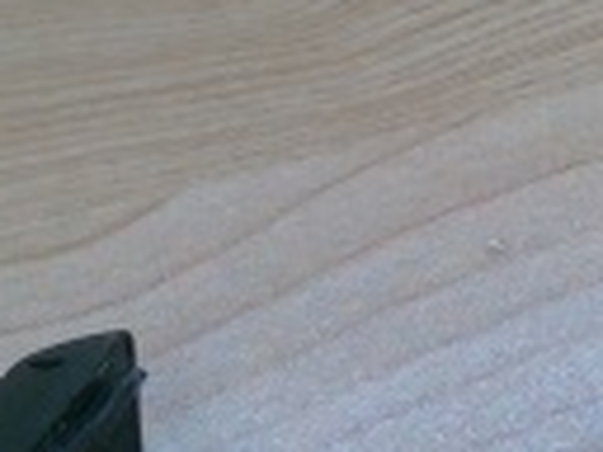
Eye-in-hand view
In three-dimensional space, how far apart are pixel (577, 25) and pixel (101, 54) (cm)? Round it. 7 centimeters
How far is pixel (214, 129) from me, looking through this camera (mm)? 137 millimeters
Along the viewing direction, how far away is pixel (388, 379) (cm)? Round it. 11 centimeters
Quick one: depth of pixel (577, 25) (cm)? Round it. 15 centimeters
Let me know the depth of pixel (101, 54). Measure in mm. 146 millimeters
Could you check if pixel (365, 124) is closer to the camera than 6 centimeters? nope
